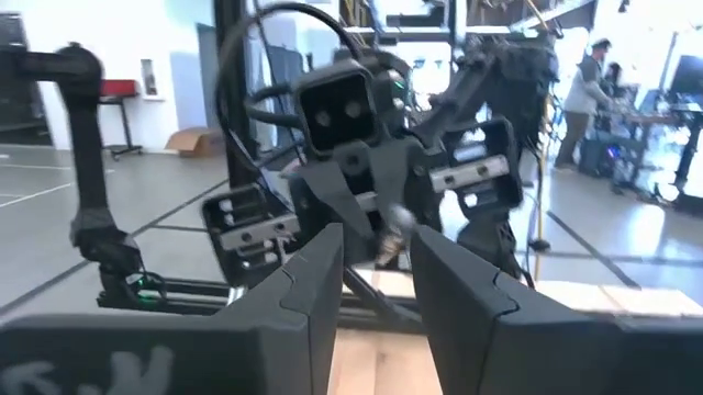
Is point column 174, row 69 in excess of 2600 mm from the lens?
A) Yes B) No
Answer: A
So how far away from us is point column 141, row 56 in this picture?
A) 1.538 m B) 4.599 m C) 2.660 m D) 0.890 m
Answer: B
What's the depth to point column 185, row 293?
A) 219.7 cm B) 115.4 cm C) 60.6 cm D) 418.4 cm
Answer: C
